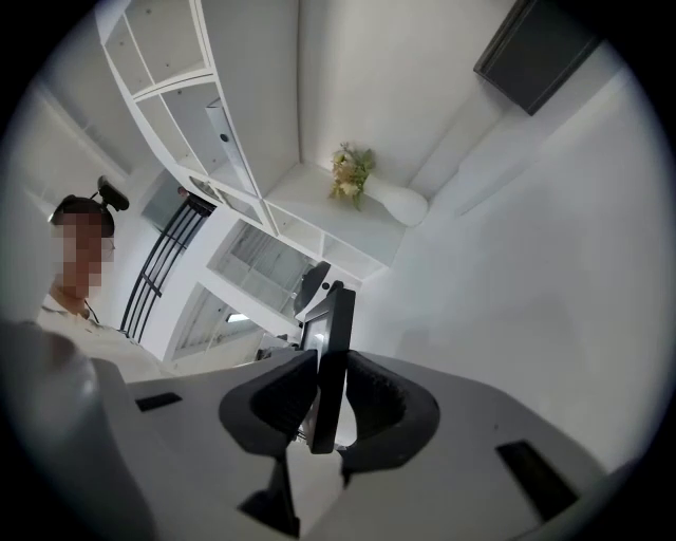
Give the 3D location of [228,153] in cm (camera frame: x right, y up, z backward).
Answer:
(-28.9, 32.5, -33.0)

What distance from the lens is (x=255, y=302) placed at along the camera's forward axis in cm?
171.7

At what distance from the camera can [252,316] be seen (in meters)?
1.694

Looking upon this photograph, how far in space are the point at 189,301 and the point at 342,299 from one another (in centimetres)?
246.8

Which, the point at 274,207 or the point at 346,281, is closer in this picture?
the point at 274,207

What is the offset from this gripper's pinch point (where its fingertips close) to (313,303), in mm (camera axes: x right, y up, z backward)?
(-134, -161, -951)

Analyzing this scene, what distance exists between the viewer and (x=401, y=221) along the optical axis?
0.465 m

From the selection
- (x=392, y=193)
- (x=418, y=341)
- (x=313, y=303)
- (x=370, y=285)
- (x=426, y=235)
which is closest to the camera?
(x=418, y=341)

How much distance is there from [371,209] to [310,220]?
22.7cm

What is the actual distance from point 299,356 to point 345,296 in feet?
0.174

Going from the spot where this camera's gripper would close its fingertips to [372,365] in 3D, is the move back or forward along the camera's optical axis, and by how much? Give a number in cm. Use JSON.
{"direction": "back", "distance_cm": 2.2}

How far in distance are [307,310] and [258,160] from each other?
90.4cm

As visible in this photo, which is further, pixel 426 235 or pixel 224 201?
pixel 224 201

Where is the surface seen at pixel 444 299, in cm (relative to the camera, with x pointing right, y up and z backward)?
(15.7, -3.9, -20.0)

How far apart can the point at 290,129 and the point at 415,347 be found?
666 millimetres

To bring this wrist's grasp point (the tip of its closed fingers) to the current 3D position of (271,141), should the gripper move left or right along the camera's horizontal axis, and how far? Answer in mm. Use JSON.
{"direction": "left", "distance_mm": 177}

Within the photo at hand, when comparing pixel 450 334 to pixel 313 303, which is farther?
pixel 313 303

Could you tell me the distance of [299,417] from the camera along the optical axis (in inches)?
3.09

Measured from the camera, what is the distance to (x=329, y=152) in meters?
0.491

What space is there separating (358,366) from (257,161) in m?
0.534

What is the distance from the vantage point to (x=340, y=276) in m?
1.149

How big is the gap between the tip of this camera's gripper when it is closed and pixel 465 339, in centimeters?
15.1

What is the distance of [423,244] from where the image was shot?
0.355 m

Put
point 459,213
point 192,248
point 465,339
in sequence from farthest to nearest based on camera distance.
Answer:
1. point 192,248
2. point 459,213
3. point 465,339

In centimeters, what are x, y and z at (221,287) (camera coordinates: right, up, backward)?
(-137.1, -19.3, -170.3)

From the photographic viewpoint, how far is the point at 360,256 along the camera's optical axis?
0.795 m

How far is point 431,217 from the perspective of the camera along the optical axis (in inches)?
14.66
